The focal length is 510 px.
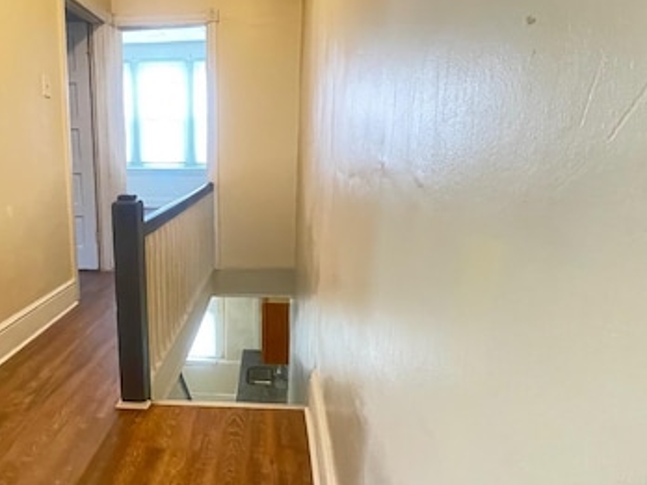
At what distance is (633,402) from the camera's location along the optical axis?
11.4 inches

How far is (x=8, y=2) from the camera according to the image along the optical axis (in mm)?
2324

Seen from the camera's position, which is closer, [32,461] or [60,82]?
[32,461]

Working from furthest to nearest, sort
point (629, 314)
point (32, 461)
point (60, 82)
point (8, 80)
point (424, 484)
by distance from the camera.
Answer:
point (60, 82)
point (8, 80)
point (32, 461)
point (424, 484)
point (629, 314)

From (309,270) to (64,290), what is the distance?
5.59 feet

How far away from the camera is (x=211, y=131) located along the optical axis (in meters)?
4.08

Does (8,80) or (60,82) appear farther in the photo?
(60,82)

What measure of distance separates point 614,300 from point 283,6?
161 inches

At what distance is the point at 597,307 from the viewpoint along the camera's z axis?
0.32 m

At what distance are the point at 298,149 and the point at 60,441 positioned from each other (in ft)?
8.90

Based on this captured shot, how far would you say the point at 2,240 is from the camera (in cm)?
236

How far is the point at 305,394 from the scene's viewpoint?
8.52 ft

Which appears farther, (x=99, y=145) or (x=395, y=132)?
(x=99, y=145)

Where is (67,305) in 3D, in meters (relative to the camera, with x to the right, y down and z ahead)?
(-1.69, 0.42, 3.12)

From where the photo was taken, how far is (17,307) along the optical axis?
2.53 m

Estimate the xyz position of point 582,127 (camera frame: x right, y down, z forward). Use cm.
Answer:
(15, -7, 33)

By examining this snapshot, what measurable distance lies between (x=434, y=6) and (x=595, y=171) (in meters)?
0.34

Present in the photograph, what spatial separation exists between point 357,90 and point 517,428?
32.4 inches

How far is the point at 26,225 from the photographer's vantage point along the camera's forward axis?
103 inches

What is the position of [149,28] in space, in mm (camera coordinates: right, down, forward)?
(-1435, -1763, 3908)

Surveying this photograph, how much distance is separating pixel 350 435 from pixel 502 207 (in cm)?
83

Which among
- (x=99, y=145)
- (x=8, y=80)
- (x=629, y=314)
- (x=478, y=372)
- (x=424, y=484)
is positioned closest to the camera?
(x=629, y=314)

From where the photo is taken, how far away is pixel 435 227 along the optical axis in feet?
1.88
